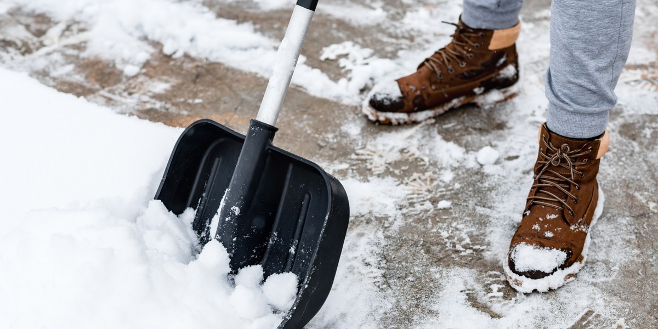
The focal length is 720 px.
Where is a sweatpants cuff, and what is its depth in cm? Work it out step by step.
Pixel: (576, 122)
Opposite edges: (546, 119), (605, 125)
Apparent size = sqrt((605 - 546)**2 + (125 - 119)**2) = 59 px
Physical size ~ 9.6 cm
Distance = focal length * physical size / apparent size = 720 * 9.6 / 59 = 117.2 cm
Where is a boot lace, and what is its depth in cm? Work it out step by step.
Pixel: (556, 177)
Opposite edges: (549, 206), (565, 143)
Apparent size = sqrt((565 - 549)**2 + (206 - 143)**2) = 65 px
Physical size ~ 10.7 cm
Distance = focal length * physical size / apparent size = 720 * 10.7 / 65 = 118.5 cm
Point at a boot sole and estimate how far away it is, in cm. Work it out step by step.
Pixel: (440, 109)
Opposite edges: (369, 118), (517, 93)
Apparent size = sqrt((517 - 369)**2 + (118 - 93)**2) = 150 px
Physical size ~ 32.4 cm
Distance = focal length * physical size / apparent size = 720 * 32.4 / 150 = 155.5 cm
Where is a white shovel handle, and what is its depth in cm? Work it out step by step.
Pixel: (285, 63)
Opposite edges: (265, 122), (307, 1)
Apparent size = sqrt((307 - 265)**2 + (122 - 1)**2) = 128 px
Physical size ~ 19.9 cm
Distance = focal length * physical size / apparent size = 720 * 19.9 / 128 = 111.9 cm
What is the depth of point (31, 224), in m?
1.007
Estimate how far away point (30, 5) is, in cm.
198.6
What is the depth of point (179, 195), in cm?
114.2
